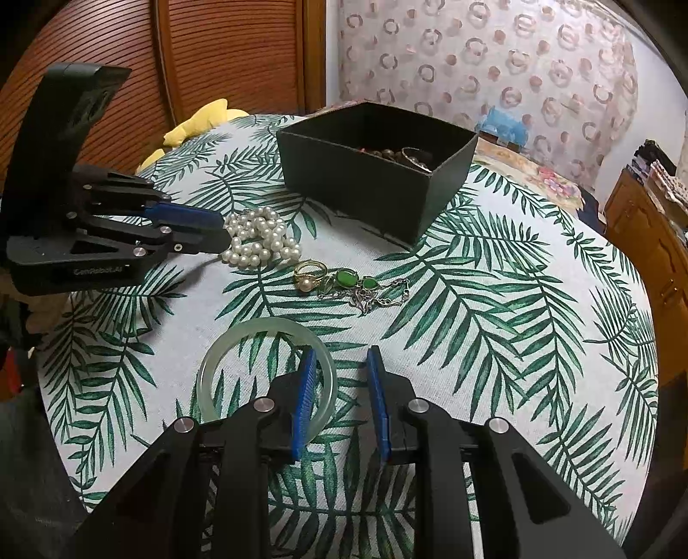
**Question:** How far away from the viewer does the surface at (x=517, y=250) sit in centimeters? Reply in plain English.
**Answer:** The camera is 17.9 centimetres from the surface at (x=517, y=250).

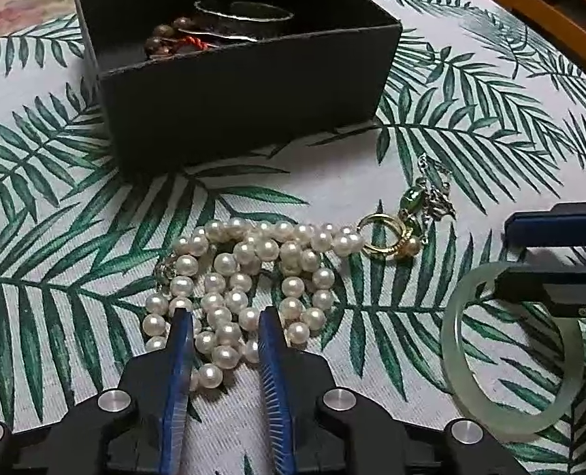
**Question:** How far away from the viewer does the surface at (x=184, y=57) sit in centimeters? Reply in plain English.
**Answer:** The camera is 12.6 centimetres from the surface at (x=184, y=57).

